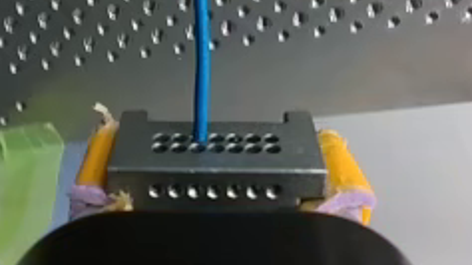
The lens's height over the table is 26.3 cm.
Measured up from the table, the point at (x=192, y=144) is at 18.9 cm.
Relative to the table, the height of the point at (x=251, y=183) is 19.7 cm.
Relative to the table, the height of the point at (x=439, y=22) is 0.0 cm.
